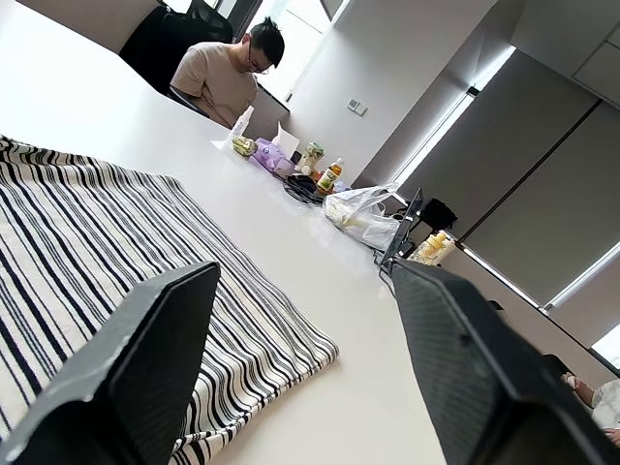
What's the physical length of the sleeve at 190,75? Measure in cm. Tell me briefly. The true length of the sleeve at 190,75, not its pixel size, is 21.5 cm.
Grasp planning: width of the sleeve at 190,75? Measure in cm. Tell me briefly. The physical width of the sleeve at 190,75 comes out to 13.9 cm.
